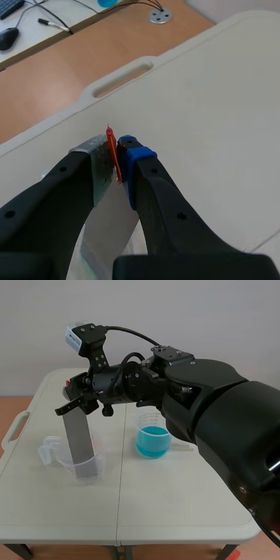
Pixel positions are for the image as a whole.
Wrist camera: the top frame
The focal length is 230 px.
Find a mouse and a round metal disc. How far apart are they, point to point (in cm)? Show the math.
Mouse: pixel (4, 39), depth ≈ 73.7 cm
Round metal disc: pixel (157, 15), depth ≈ 73.2 cm
Gap across the image ≈ 50.4 cm
Depth gap = 73.7 - 73.2 = 0.5 cm
Total distance = sqrt(gap across the image^2 + depth gap^2) = sqrt(50.4^2 + 0.5^2) = 50.4 cm
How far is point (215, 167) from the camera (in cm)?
26.0
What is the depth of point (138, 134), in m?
0.292
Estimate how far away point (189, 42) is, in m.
0.349
